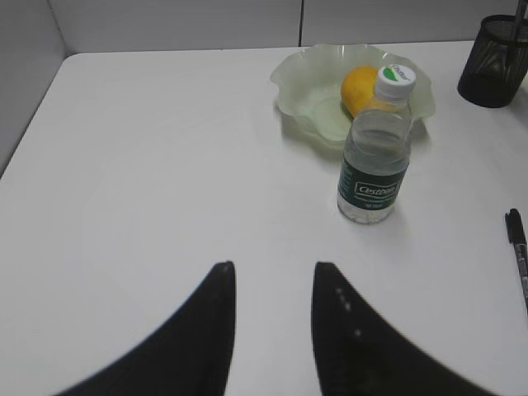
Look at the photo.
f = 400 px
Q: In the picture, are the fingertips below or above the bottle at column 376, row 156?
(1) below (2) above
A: (1) below
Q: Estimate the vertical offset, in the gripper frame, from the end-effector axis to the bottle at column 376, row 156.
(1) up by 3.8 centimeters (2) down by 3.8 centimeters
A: (2) down by 3.8 centimeters
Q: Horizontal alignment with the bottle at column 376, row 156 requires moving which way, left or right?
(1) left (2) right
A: (2) right
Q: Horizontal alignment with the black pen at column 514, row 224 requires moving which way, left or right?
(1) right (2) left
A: (1) right
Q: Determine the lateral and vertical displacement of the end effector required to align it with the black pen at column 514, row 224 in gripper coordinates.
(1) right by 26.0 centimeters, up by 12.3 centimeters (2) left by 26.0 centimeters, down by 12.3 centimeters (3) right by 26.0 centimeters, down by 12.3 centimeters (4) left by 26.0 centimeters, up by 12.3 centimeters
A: (3) right by 26.0 centimeters, down by 12.3 centimeters
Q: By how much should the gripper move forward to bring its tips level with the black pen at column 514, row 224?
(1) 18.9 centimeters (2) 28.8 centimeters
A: (2) 28.8 centimeters
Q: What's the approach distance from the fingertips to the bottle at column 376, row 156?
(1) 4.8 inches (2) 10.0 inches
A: (2) 10.0 inches
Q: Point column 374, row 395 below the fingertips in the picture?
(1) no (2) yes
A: (2) yes
